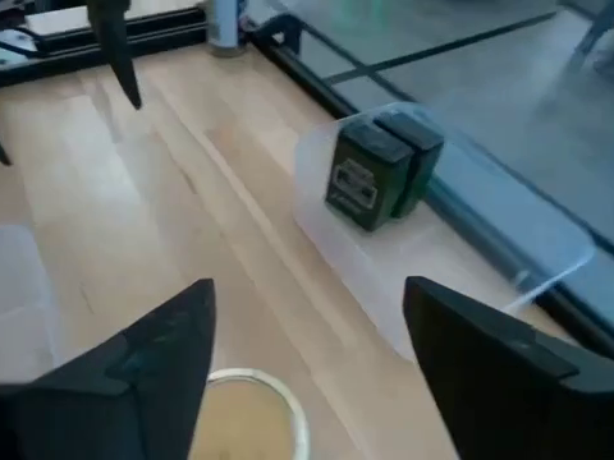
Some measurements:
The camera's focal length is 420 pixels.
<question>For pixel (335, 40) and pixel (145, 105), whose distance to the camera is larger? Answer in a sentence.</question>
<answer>It would be pixel (335, 40).</answer>
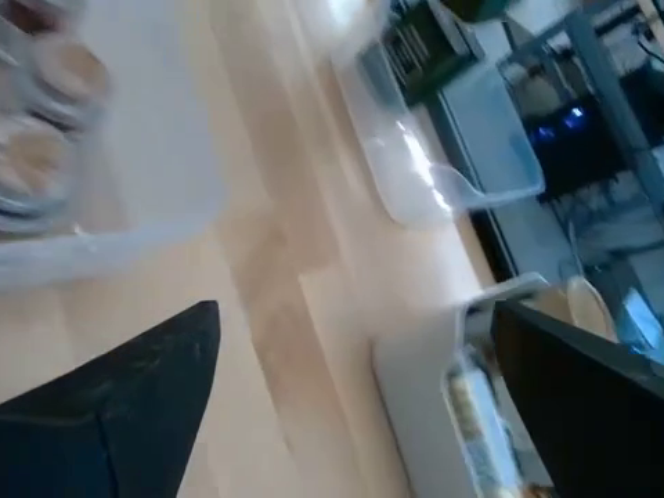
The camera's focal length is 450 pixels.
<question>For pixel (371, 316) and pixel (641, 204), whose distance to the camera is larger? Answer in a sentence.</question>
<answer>It would be pixel (641, 204).</answer>
